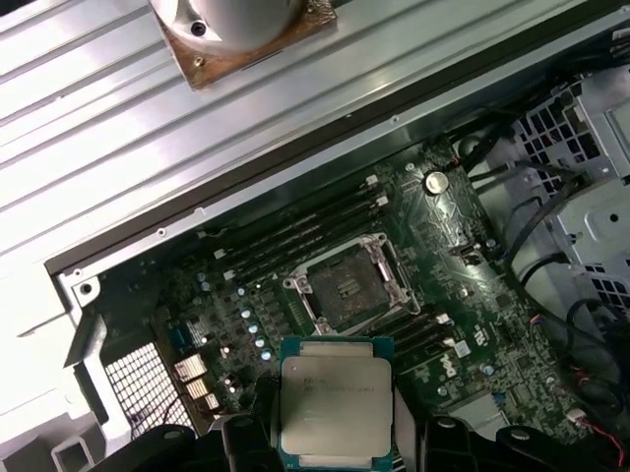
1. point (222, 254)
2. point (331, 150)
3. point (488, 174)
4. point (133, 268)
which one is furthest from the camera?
point (488, 174)

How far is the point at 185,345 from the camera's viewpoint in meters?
0.346

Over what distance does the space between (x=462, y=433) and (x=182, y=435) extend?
7.5 centimetres

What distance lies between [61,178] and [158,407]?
249 mm

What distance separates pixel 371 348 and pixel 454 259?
0.225m

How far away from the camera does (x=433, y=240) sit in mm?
355

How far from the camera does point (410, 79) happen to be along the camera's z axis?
0.379 metres

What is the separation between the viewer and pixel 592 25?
0.670 feet

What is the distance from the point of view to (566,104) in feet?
0.949

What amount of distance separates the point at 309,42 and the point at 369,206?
0.577 ft

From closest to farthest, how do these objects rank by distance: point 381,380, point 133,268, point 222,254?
point 381,380 < point 133,268 < point 222,254

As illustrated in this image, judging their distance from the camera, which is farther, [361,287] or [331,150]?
[361,287]

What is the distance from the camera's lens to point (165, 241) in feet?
0.687

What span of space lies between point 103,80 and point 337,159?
302mm

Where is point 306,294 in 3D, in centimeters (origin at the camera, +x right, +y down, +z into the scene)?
(-0.6, 4.9, 35.2)

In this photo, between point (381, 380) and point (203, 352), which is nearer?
point (381, 380)

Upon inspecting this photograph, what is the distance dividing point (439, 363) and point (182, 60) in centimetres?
37.3

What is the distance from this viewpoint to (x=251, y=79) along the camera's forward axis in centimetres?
38.2

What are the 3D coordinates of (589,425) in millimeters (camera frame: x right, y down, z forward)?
(243, 164, 341)

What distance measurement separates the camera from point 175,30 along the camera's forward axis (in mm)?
360

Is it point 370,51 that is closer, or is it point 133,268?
point 133,268

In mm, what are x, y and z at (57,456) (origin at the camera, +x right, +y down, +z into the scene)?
(-215, 183, 326)

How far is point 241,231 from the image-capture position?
0.353 m
